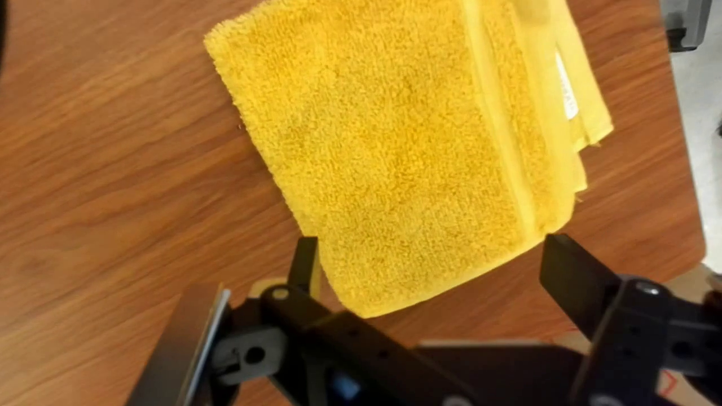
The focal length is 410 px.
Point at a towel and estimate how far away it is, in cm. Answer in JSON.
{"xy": [397, 96], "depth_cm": 23.2}
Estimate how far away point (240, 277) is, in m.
0.266
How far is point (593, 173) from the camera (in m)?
0.270
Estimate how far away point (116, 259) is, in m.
0.252
